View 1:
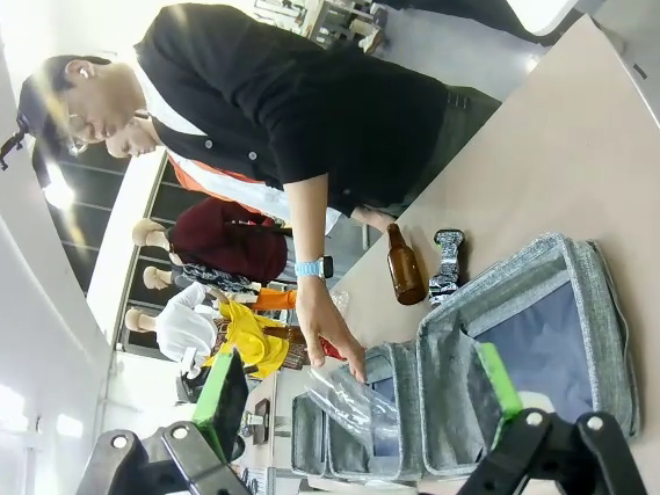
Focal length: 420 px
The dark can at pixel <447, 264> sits 2.1 feet from the camera.
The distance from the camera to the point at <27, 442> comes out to 7.8 feet.
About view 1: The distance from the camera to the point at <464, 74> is 8.0 feet.
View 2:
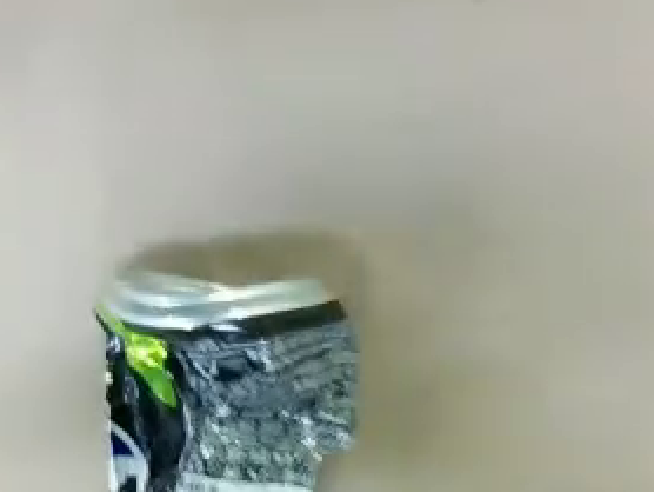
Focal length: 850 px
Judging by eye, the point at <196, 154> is 0.7 feet from the camera.
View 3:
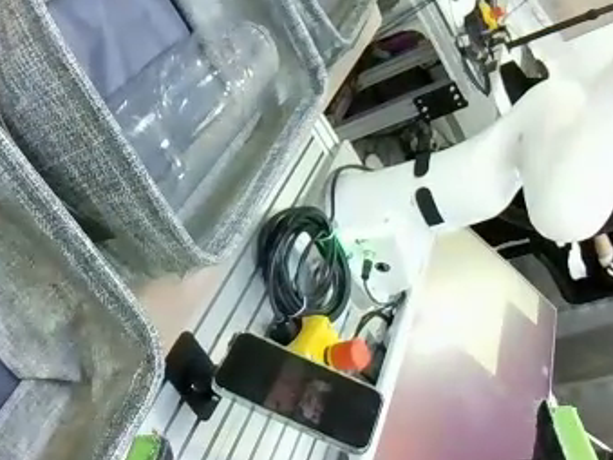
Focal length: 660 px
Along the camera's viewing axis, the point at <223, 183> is 1.6 feet out.
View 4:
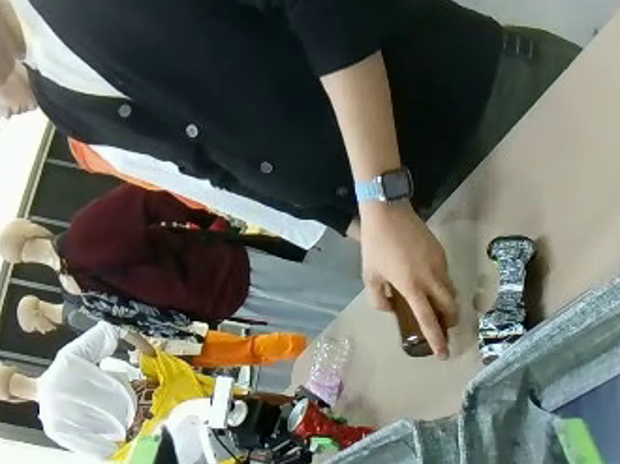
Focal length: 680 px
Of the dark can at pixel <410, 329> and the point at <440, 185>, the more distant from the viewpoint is the point at <440, 185>.
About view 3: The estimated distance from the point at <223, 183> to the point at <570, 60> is 9.1 feet.
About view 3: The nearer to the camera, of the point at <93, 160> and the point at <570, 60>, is the point at <93, 160>.
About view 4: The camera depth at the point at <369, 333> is 3.5 feet.
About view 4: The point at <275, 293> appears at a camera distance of 8.4 feet.
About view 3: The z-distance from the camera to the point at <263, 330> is 2.6 feet.
